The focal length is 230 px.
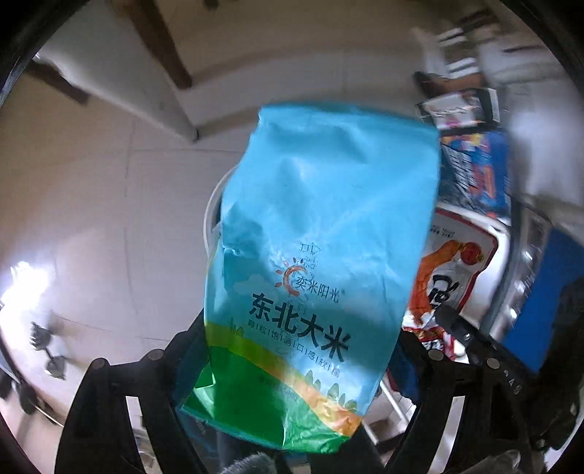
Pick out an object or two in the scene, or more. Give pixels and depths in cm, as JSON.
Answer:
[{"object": "blue rice bag", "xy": [321, 255], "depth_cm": 8.2}]

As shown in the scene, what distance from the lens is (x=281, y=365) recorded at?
8.3 centimetres

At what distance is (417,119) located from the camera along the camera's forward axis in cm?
62.7

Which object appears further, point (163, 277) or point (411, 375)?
point (163, 277)

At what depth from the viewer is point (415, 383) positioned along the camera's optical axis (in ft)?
0.209

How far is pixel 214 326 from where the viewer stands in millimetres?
91

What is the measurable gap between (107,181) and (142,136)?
0.170 metres

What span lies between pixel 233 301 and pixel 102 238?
27.87 inches

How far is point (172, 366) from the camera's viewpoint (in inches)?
2.59

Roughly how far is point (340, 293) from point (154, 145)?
2.119ft

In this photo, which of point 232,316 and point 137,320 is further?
point 137,320

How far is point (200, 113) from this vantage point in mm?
492

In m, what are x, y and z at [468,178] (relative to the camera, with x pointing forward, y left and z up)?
(0.543, -0.568, 0.228)

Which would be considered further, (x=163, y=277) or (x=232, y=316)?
(x=163, y=277)

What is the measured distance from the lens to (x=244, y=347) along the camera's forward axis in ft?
0.287

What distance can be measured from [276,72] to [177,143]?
0.346 m

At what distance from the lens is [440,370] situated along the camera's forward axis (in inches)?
2.45

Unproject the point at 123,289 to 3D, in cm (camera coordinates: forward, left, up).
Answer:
(56.1, 55.1, -13.4)
